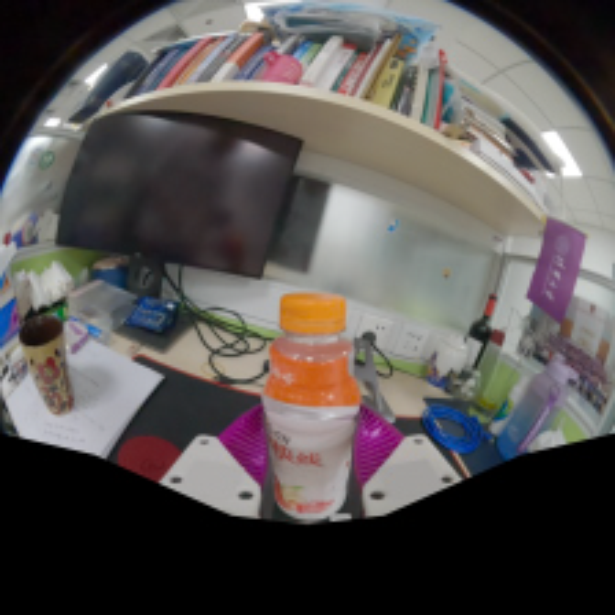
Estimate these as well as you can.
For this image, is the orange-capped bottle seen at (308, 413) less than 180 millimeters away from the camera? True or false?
True
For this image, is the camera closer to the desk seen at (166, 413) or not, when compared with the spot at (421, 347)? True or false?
True
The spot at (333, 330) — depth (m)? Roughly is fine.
0.11 meters
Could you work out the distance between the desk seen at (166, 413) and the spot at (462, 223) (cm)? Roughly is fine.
76 centimeters
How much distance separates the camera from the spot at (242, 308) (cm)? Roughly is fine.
56 centimeters
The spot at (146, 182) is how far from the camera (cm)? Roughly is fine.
35 centimeters
